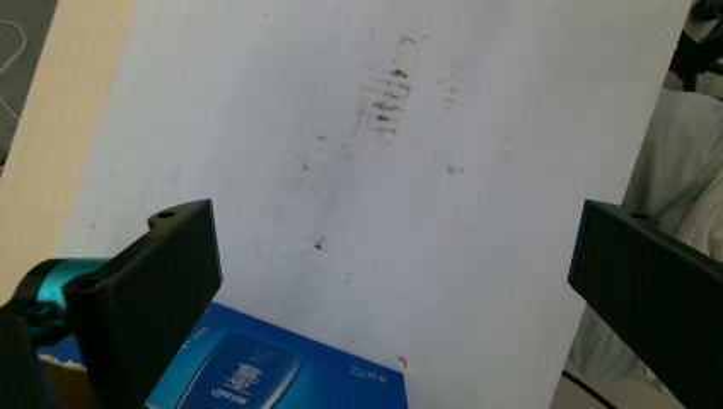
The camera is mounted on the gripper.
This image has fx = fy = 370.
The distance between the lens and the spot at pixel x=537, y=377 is 34.7 centimeters.
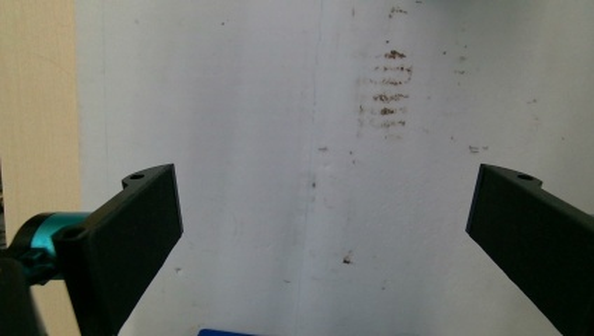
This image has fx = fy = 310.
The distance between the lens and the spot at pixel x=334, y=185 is 26.2 centimeters.
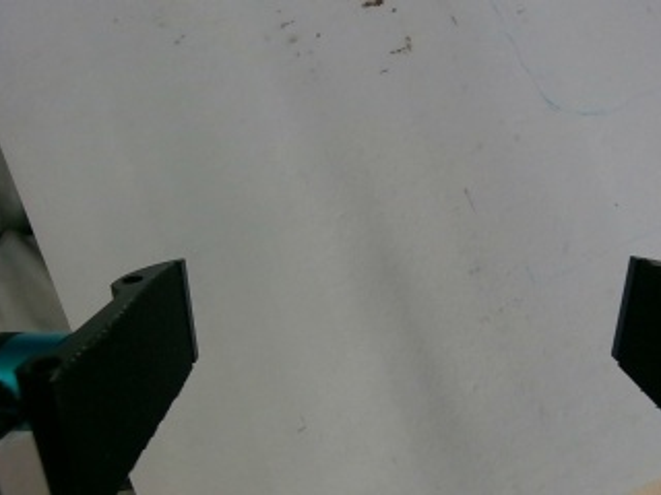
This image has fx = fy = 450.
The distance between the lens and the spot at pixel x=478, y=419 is 24.2 centimeters.
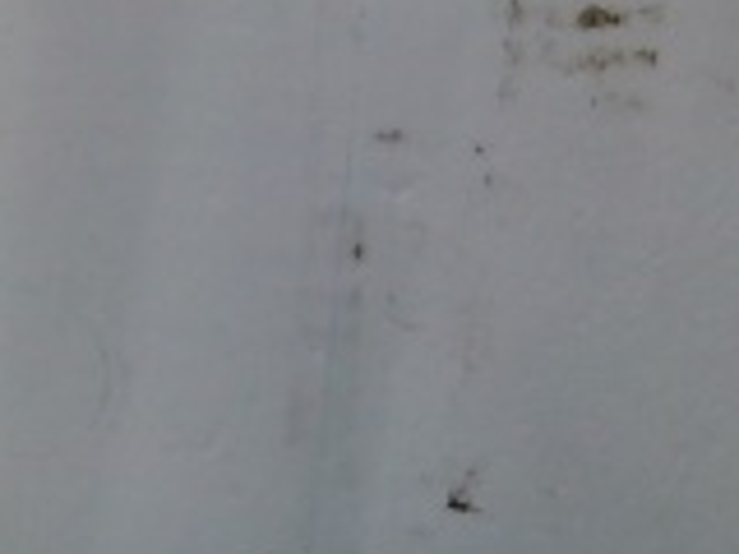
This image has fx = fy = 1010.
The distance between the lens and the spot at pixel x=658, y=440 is 27.6 centimeters.
